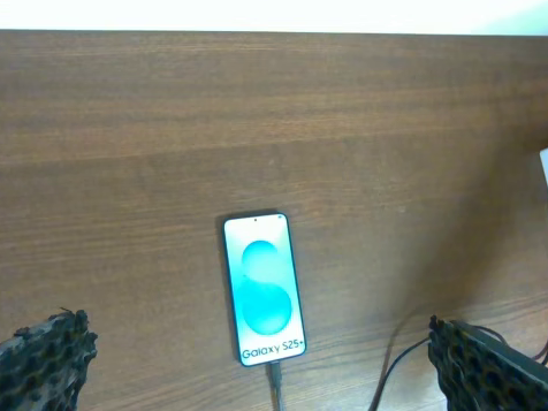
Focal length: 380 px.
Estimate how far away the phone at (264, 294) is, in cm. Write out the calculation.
Actual size ≈ 15.7 cm
Edge pixels: (255, 217), (273, 361)
Size in the image = √((273 - 255)² + (361 - 217)²) = 145 px
Depth = focal length · actual size / size in the image = 380 · 15.7 / 145 = 41.1 cm
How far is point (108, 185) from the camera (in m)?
0.394
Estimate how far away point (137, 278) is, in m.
0.386
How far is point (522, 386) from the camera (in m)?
0.067
